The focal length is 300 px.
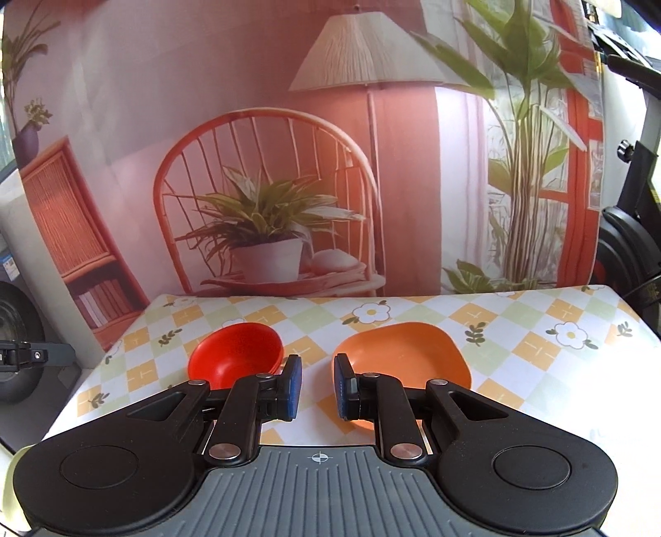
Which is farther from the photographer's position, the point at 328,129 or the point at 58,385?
the point at 58,385

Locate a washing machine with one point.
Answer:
[17,331]

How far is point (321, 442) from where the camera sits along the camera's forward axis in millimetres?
295

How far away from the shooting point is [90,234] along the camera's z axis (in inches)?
21.33

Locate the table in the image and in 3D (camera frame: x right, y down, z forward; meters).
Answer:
(537, 331), at (0.309, 0.059, 0.348)

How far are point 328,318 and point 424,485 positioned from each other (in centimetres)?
42.5

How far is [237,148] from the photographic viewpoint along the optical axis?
0.46m

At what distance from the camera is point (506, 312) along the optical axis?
1.302 ft

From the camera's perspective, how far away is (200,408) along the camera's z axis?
0.08 metres

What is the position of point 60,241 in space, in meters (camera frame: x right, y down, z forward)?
(-0.594, -0.109, 0.533)

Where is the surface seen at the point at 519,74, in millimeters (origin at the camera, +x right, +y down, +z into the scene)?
(350, -366, 344)

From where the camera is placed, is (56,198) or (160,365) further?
(56,198)

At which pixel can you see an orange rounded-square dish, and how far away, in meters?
[403, 355], 0.369 meters

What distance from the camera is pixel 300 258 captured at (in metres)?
0.59

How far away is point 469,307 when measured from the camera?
0.43 metres

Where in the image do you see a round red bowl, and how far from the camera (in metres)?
(236, 351), 0.392 metres

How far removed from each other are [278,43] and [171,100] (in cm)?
19.5

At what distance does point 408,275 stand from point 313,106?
36.0cm

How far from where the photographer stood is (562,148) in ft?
1.30

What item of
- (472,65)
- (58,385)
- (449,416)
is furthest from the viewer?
(58,385)

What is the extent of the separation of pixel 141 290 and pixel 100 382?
0.28 meters
